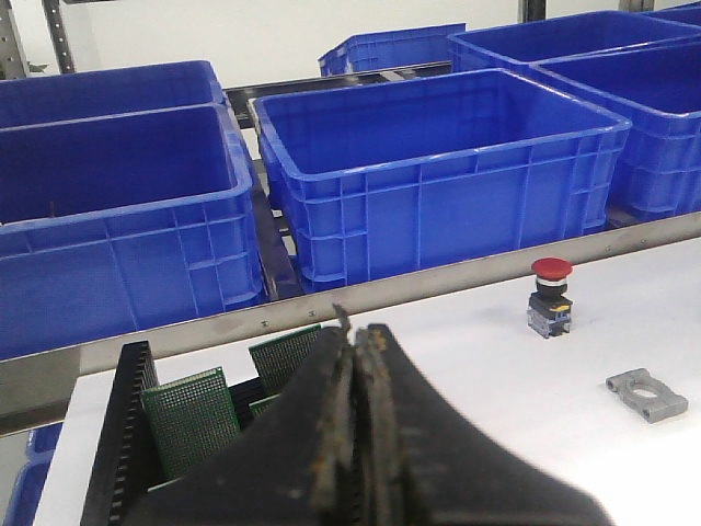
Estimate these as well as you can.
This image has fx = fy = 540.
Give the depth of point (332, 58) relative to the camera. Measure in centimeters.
216.2

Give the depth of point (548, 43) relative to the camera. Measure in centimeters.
125.3

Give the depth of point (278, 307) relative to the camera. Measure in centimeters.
61.8

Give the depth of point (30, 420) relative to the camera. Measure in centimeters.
58.4

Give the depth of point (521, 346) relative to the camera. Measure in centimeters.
55.6

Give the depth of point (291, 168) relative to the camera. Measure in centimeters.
58.4

